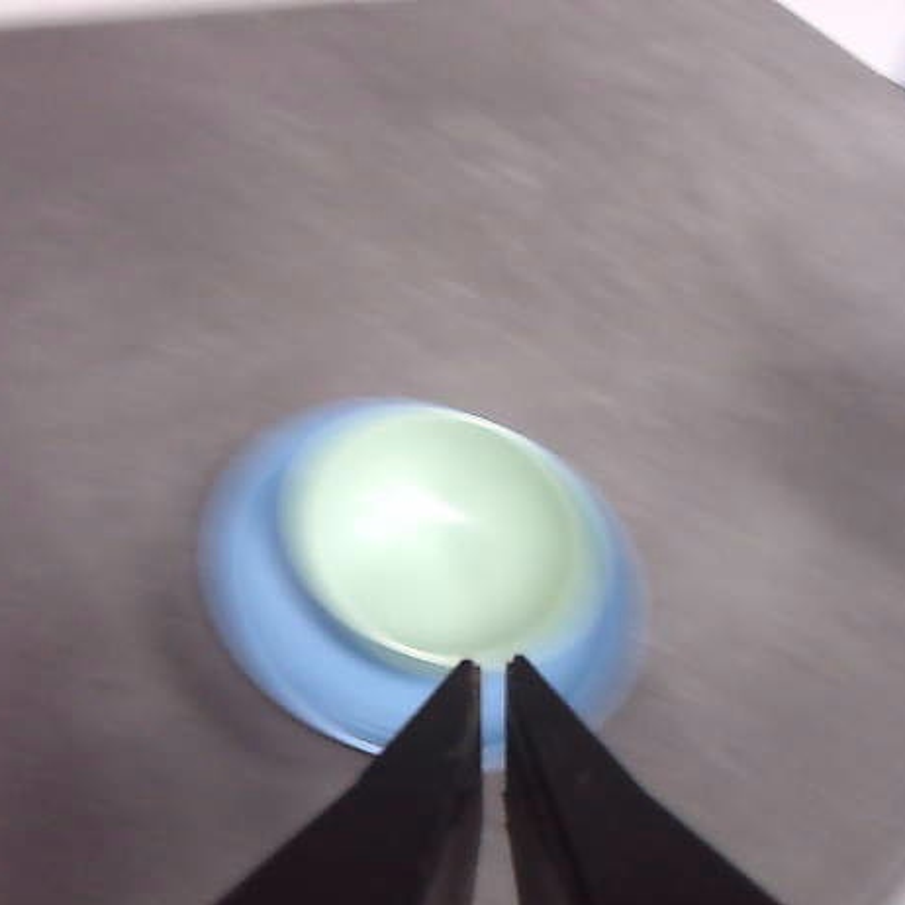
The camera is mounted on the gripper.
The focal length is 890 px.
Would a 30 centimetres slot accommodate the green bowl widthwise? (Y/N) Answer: Y.
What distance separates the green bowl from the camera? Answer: 45.9 centimetres.
